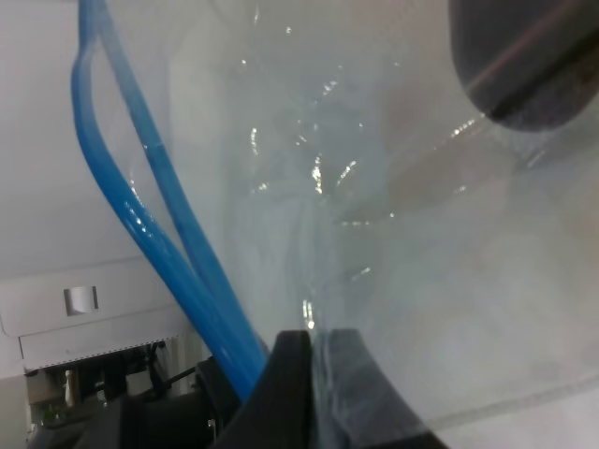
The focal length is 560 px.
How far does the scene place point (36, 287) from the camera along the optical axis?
69.49 inches

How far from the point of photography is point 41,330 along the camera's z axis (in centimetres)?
181.7

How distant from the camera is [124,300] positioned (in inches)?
73.74

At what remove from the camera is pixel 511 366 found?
259mm

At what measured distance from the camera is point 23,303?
69.58 inches

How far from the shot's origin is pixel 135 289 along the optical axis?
1869 mm

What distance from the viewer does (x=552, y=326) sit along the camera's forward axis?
0.797ft

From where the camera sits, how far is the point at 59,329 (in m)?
1.838
